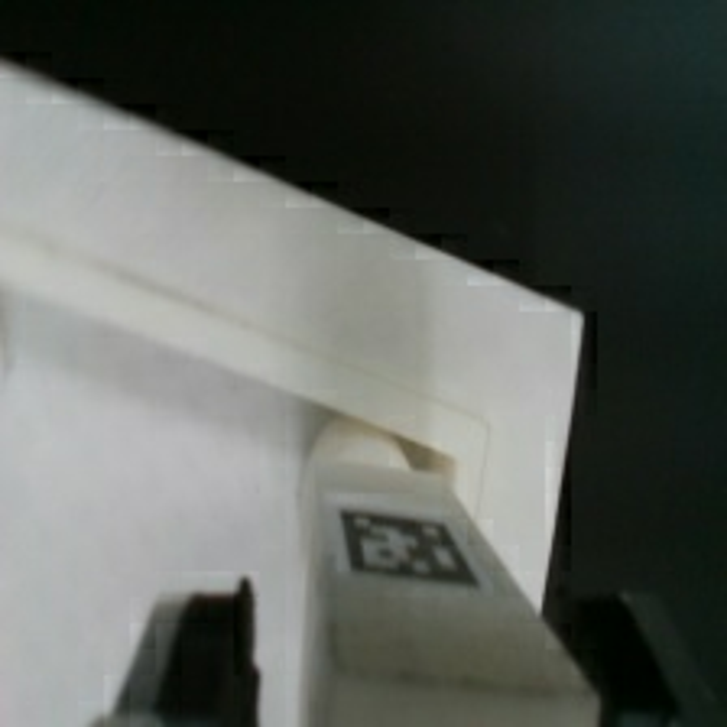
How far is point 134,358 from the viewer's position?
5.66 inches

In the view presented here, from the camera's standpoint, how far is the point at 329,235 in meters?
0.120

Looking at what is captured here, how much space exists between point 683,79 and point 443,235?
80 millimetres

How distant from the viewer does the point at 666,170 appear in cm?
16.0

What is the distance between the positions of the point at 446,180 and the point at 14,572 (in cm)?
13.8

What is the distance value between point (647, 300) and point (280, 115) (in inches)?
4.63

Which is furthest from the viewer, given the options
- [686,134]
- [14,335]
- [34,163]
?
[686,134]

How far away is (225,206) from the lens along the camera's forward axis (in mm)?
116

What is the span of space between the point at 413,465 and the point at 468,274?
3.1 cm

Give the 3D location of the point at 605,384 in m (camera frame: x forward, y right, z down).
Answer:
(0.163, 0.075, 0.005)

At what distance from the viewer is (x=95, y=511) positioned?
0.146m

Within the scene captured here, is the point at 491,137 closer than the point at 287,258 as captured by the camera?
No

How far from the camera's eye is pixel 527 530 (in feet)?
0.431

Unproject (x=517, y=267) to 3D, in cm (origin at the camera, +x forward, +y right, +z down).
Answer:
(15.6, 4.5, -1.5)

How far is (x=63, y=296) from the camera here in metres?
0.115

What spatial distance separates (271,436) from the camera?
0.492 ft

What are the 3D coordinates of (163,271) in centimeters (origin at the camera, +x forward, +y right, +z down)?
(11.6, -4.6, -1.1)

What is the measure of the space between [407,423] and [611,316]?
0.077 metres

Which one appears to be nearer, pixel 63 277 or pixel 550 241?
pixel 63 277

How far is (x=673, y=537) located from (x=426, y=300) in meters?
0.106

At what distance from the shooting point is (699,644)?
17.5cm

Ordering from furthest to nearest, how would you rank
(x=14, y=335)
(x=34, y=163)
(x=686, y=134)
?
(x=686, y=134) → (x=14, y=335) → (x=34, y=163)

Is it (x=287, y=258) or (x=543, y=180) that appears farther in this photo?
(x=543, y=180)
